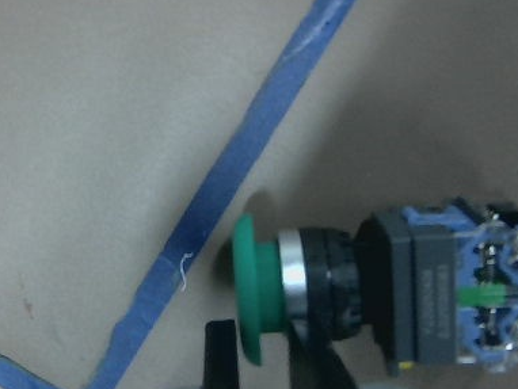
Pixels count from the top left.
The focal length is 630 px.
Teleop check — nudging the hand 5cm forward, would it still be short of the green cap located at column 256, row 260?
Answer: No
up or down in the picture so the gripper points at the green cap located at column 256, row 260
Answer: Direction: up.
